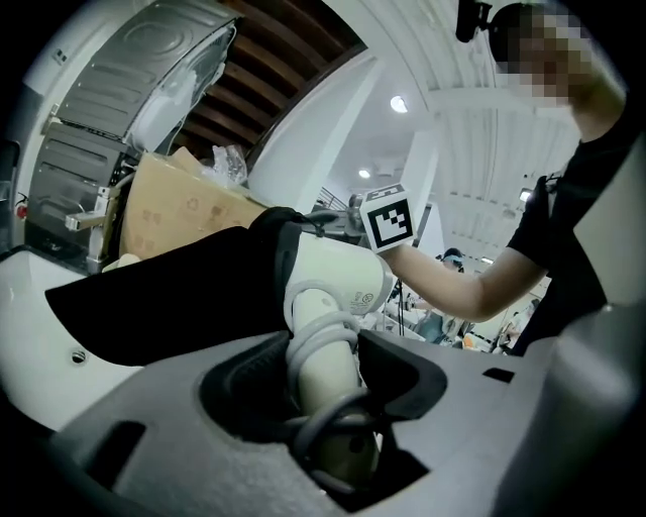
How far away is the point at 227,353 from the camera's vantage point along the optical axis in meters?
0.07

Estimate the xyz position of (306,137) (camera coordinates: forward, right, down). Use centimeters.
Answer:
(91.3, -12.3, -84.3)

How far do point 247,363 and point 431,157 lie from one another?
1792 millimetres

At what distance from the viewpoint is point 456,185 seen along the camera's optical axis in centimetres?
174.7

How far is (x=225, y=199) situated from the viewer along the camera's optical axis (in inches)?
13.01

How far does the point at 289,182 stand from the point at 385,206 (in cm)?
85.2

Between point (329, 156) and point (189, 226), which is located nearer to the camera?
point (189, 226)

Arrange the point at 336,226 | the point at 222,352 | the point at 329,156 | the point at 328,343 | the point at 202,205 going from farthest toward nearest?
the point at 329,156 > the point at 202,205 > the point at 336,226 > the point at 328,343 > the point at 222,352

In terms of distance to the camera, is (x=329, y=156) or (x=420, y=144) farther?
(x=420, y=144)

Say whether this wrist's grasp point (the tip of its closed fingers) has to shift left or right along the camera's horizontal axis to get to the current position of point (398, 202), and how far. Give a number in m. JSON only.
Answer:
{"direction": "right", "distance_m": 0.078}

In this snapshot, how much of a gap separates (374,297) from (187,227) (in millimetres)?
441

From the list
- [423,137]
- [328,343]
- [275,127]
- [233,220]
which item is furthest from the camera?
[275,127]

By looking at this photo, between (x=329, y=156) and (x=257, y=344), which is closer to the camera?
(x=257, y=344)

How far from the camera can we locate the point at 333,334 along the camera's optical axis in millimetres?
94

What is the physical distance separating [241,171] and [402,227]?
55.4cm

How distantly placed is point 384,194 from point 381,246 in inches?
2.67

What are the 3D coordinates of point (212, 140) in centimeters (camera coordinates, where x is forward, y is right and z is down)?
(139.3, -141.7, -147.7)

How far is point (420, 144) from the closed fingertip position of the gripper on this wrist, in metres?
1.90

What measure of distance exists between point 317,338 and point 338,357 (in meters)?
0.02

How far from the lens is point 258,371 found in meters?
0.07

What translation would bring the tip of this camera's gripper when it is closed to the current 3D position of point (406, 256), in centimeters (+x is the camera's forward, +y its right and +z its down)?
(11.2, 12.2, -5.3)

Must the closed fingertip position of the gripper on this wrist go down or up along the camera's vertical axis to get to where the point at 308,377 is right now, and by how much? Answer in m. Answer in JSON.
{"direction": "down", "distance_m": 0.019}

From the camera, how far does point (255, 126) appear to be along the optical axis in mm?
1436

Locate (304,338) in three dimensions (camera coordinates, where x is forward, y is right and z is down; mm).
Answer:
(91, -13, 53)

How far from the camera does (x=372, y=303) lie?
0.14m

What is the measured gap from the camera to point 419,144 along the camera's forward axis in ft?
3.96

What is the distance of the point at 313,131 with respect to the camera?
0.87m
